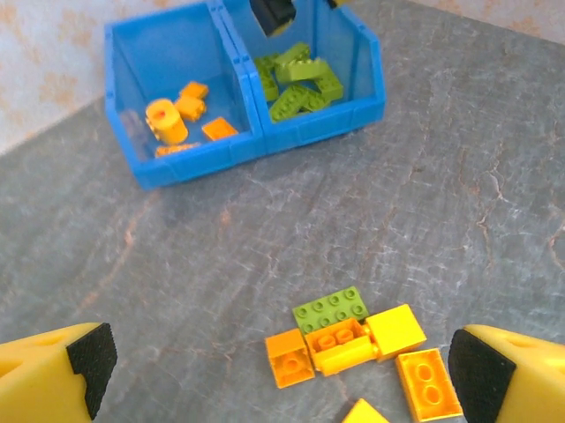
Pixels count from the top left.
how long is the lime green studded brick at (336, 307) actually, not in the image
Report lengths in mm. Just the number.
63

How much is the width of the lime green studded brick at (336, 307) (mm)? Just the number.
25

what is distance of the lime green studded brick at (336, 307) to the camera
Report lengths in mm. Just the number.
319

